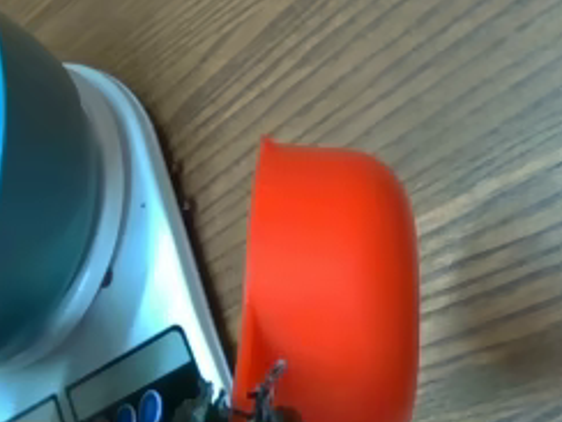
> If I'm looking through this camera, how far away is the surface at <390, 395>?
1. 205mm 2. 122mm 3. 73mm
2
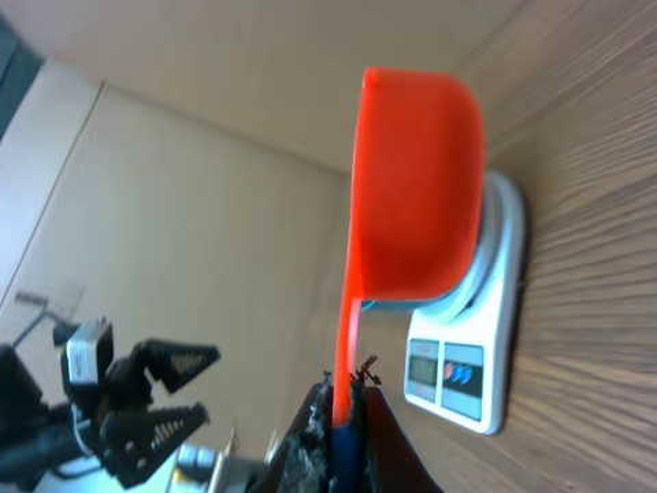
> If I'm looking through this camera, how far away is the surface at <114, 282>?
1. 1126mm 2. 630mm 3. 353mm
1
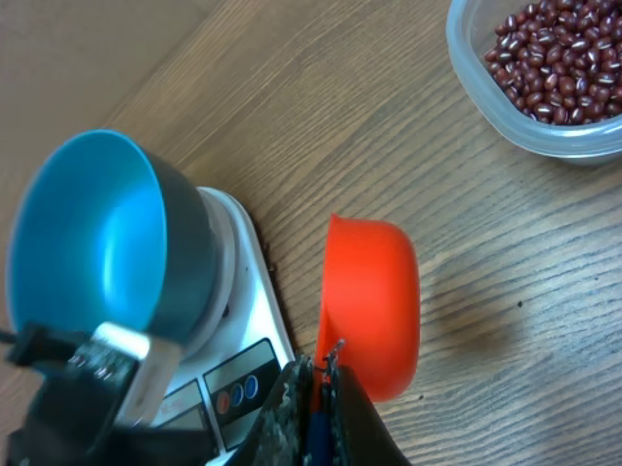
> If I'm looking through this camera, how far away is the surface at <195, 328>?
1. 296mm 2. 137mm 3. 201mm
1
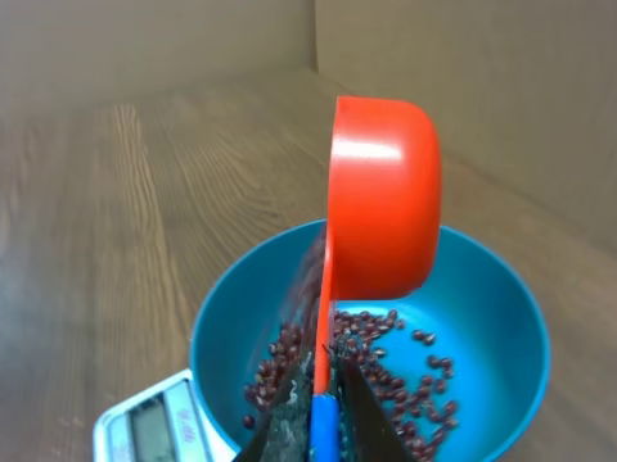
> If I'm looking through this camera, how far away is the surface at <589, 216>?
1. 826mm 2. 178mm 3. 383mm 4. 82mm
3
